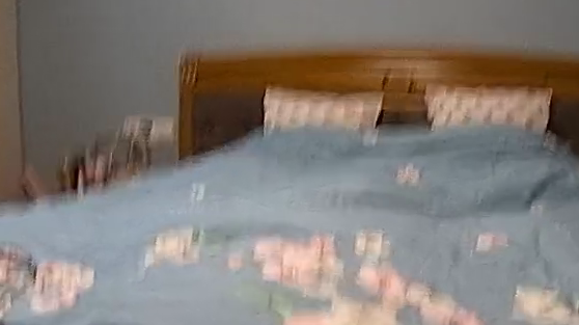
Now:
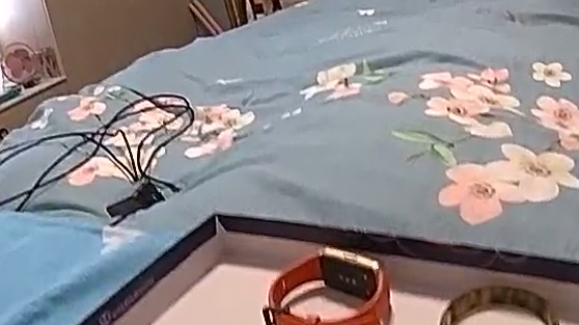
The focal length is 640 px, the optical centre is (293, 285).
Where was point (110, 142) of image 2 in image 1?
out of view
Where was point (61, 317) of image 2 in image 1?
out of view
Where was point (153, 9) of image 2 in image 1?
out of view
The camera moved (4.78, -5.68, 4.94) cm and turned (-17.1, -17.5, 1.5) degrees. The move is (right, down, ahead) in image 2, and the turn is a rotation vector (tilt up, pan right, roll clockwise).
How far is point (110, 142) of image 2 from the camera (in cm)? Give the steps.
Same point in image 1: out of view, so can't triangulate
Depth by eye ≈ 100.8 cm
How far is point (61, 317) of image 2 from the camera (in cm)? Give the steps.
Same point in image 1: out of view, so can't triangulate
Depth by eye ≈ 39.8 cm
